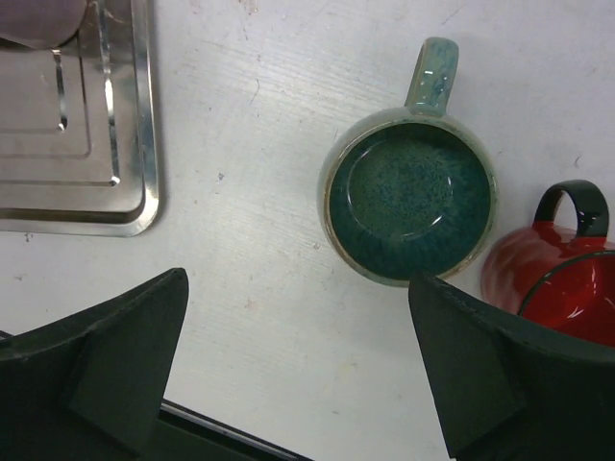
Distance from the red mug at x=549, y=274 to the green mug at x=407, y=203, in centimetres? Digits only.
10

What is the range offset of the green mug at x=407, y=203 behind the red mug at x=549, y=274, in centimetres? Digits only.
8

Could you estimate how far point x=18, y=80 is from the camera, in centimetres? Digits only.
31

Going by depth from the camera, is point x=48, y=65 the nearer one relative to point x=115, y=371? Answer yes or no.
No

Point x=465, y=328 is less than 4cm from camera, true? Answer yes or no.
No

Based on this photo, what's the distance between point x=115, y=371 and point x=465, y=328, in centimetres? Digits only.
9

